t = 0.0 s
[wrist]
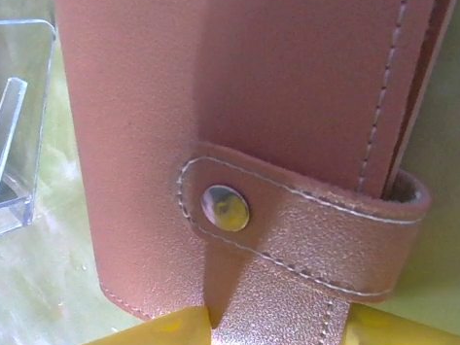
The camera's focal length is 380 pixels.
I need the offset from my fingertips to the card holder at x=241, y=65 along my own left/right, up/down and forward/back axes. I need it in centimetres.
Left by 0.5 cm; up by 6.2 cm; back by 0.4 cm
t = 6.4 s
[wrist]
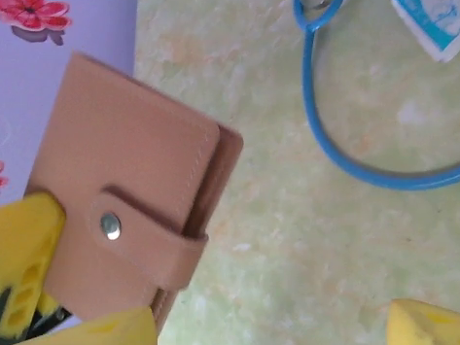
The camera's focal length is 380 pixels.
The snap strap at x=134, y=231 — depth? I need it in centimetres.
~14.2 cm
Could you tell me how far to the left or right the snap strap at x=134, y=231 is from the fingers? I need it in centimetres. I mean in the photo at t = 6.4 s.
Left by 5.0 cm
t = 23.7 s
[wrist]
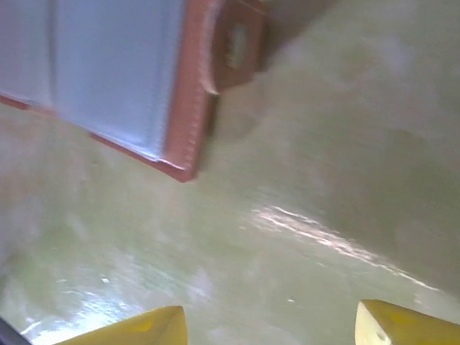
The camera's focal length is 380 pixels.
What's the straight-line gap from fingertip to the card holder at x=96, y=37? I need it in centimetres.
~12.1 cm
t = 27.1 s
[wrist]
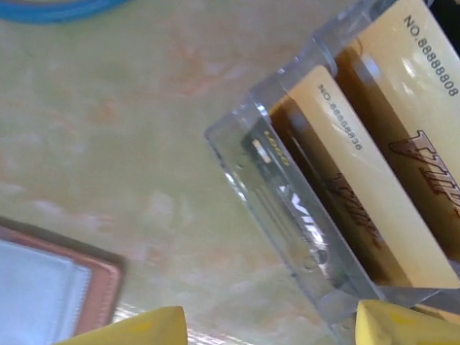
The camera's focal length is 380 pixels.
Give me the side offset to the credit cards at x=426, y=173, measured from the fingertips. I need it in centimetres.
Right by 5.1 cm
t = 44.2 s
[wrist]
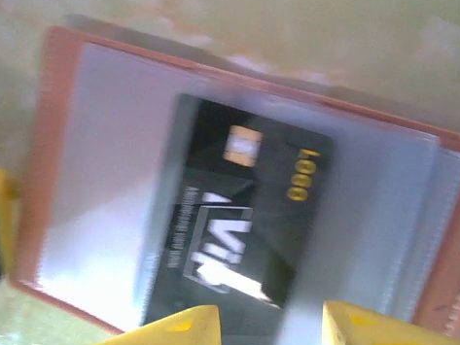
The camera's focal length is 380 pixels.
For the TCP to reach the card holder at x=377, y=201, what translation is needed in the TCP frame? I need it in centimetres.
Right by 3.3 cm; up by 1.6 cm; forward by 3.2 cm
